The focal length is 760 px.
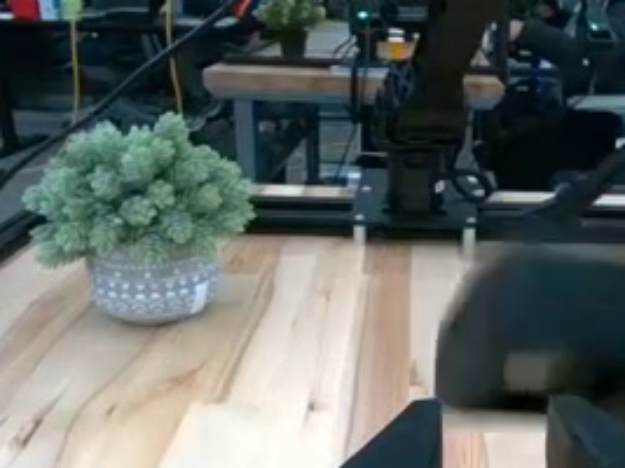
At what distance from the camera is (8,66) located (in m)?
4.472

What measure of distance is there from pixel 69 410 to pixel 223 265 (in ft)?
0.808

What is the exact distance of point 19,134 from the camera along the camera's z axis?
4.674m

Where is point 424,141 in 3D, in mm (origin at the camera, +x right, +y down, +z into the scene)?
(109, -88, 728)

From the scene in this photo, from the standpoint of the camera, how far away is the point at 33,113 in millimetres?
4617

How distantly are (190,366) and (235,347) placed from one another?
3.7 cm

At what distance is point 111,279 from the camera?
557 mm

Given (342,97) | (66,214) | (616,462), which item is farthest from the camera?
(342,97)

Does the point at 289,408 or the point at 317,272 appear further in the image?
the point at 317,272

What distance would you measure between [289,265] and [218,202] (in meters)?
0.156

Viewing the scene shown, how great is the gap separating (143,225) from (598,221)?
1.489 ft

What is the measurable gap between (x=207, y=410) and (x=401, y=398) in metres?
0.118

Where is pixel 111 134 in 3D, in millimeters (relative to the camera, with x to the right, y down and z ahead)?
(-136, -67, 559)

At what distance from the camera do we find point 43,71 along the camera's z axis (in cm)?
443.2

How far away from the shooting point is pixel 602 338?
137 mm

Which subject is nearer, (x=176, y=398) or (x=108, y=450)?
(x=108, y=450)

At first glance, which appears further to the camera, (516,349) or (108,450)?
(108,450)

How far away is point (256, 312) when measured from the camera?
60.0 centimetres

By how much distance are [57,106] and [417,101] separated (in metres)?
4.150

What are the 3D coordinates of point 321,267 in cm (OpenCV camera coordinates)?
(1.0, 3.1, 68.6)

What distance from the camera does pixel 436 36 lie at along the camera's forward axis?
0.576 m

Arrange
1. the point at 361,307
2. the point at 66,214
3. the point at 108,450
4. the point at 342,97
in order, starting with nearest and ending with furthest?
the point at 108,450
the point at 66,214
the point at 361,307
the point at 342,97

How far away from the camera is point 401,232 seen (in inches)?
29.84
